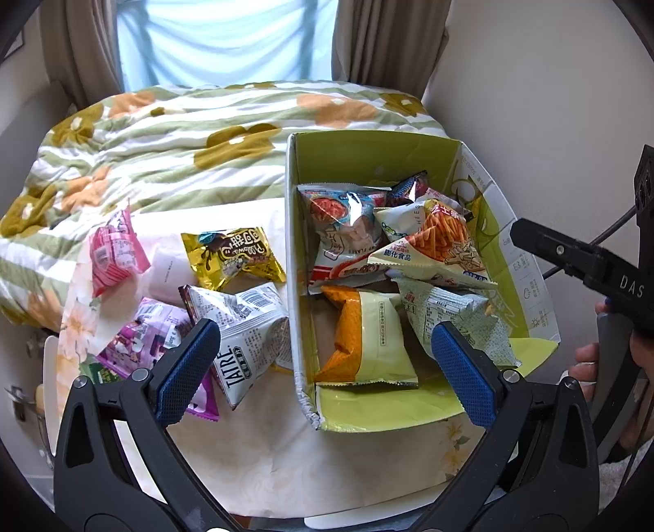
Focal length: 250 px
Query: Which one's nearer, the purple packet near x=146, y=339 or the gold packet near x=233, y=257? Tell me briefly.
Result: The purple packet.
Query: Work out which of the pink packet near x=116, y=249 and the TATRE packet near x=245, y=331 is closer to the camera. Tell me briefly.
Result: That's the TATRE packet.
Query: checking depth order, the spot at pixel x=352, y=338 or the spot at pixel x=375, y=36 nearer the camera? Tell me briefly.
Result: The spot at pixel x=352, y=338 is in front.
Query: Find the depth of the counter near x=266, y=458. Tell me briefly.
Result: Approximately 19.7 centimeters.
